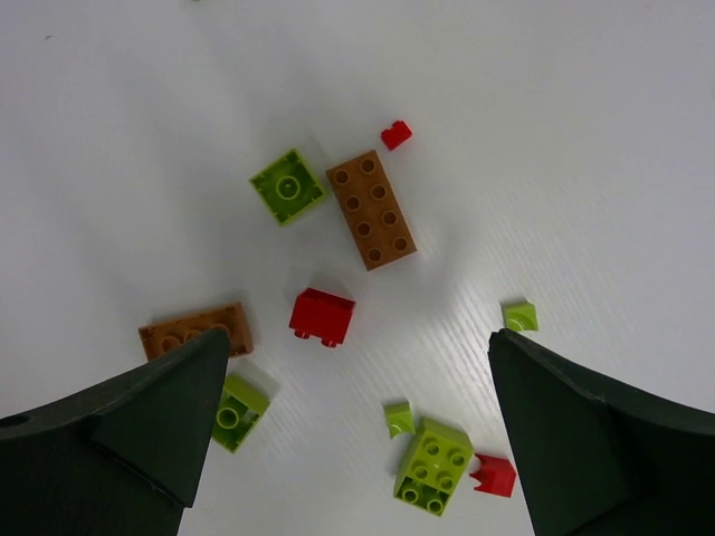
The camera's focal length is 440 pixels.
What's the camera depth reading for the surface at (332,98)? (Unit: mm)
It's about 257 mm away.
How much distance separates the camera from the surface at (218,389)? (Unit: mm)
I'd estimate 137 mm.
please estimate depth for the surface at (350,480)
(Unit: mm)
281 mm from the camera.
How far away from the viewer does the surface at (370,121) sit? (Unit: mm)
The depth is 257 mm.
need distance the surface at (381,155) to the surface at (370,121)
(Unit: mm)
Roughly 21 mm in a straight line.
